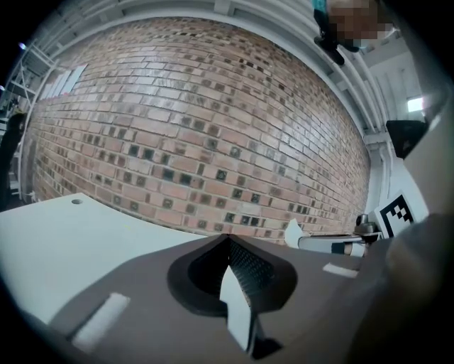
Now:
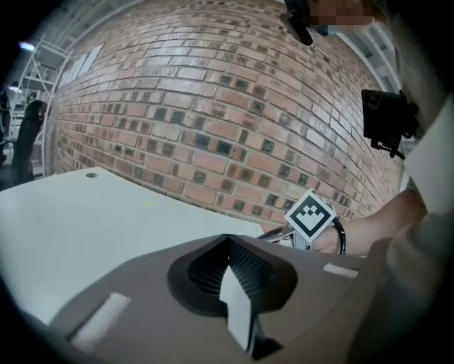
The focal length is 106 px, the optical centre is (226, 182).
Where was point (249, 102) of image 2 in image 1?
[205, 140]
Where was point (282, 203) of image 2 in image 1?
[239, 219]
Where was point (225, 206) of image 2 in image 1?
[190, 226]
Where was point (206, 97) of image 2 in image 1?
[170, 137]
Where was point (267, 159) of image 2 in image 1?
[221, 185]
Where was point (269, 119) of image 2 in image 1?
[222, 153]
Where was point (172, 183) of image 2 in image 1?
[146, 208]
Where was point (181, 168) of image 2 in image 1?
[153, 196]
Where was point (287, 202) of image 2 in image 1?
[244, 218]
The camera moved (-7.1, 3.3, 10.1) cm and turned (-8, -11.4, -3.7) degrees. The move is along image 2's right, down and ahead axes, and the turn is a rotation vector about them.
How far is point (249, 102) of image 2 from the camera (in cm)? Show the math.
Same point in image 1: (205, 140)
Lens distortion: too large to triangulate
Estimated depth ≈ 31.3 cm
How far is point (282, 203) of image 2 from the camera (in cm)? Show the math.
Same point in image 1: (239, 219)
Lens distortion: too large to triangulate
Estimated depth ≈ 39.7 cm
